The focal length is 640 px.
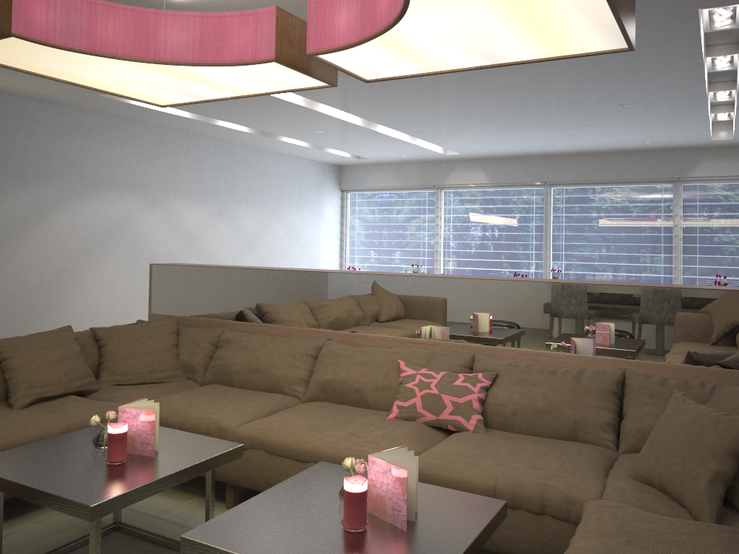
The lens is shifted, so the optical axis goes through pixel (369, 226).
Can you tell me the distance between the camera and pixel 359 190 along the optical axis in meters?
11.0

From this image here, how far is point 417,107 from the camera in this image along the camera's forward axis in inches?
246

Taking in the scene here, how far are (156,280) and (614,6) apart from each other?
3.23m

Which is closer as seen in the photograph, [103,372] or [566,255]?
[103,372]

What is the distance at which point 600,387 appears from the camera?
2.54m

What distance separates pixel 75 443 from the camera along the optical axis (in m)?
2.35

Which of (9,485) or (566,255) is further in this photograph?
(566,255)

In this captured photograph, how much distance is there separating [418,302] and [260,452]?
107 cm

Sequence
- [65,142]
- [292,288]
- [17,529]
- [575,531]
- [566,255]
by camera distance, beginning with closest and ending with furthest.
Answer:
1. [575,531]
2. [17,529]
3. [292,288]
4. [65,142]
5. [566,255]

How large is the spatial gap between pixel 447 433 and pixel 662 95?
415 cm

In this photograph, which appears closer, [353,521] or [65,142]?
[353,521]

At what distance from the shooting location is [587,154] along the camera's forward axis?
910 centimetres

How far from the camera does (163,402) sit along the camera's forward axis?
3.02 m

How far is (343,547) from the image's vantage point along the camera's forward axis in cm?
159

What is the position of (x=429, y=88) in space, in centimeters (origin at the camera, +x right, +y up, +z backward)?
(52, 118, -545)

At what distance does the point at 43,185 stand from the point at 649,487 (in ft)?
19.7

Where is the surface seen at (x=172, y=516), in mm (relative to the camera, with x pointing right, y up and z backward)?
(-831, -1223, -2695)

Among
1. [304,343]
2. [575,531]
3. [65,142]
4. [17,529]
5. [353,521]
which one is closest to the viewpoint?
[353,521]

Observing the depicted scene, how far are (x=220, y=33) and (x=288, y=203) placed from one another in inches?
282

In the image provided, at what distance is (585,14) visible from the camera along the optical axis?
2.02 m

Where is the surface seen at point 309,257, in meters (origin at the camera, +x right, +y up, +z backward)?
(-0.96, -0.50, -10.30)

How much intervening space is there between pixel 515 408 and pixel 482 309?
1.91 ft

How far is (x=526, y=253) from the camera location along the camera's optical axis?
31.6 feet
